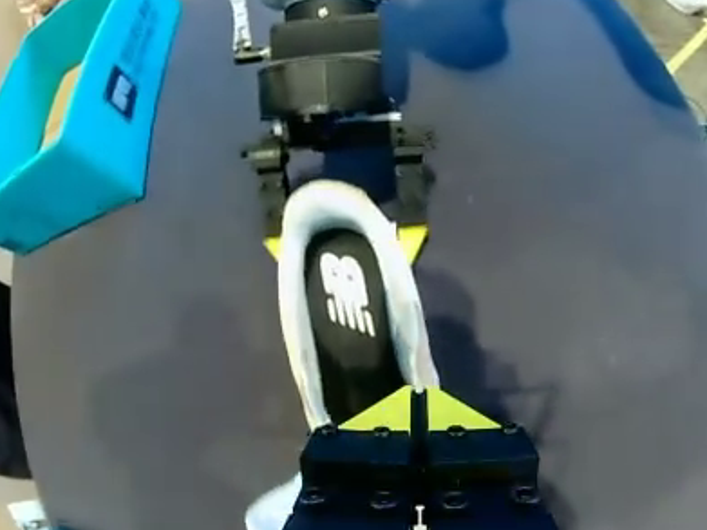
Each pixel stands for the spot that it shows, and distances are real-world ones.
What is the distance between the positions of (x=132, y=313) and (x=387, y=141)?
315 mm

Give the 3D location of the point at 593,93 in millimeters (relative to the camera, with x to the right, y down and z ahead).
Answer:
(248, -182, 315)

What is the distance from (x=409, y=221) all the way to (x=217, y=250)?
0.194m

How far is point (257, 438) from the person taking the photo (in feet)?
1.000

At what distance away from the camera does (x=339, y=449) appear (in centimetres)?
8.4

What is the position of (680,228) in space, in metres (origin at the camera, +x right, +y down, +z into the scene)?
(0.309, -0.031, 0.266)

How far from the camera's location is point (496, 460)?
7.2 cm

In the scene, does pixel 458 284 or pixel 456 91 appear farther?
pixel 456 91

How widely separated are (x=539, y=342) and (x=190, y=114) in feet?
1.452

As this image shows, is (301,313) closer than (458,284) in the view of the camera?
Yes

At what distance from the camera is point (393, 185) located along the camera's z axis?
0.333 meters

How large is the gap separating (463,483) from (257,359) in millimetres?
274

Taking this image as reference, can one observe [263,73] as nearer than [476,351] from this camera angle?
Yes

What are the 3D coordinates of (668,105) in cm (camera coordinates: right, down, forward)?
(34.6, -17.8, 29.3)

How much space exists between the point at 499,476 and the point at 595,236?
0.946ft

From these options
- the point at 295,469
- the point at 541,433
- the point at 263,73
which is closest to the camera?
the point at 263,73

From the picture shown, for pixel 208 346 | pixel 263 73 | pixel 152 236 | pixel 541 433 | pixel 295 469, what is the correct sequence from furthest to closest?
pixel 152 236 > pixel 208 346 > pixel 295 469 > pixel 541 433 > pixel 263 73

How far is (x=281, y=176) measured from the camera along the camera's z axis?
10.29 inches

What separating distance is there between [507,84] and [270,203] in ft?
0.867

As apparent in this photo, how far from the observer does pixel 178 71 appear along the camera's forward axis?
1.433ft

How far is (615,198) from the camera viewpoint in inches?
11.33

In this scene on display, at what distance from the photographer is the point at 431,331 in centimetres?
29.8

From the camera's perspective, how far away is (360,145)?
0.248 m
